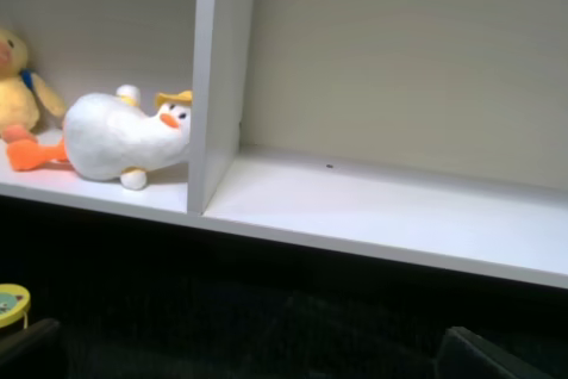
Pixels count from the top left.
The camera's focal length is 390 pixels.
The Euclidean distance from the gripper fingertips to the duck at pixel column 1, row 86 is 42.8 centimetres.
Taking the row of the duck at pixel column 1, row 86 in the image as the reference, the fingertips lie below it.
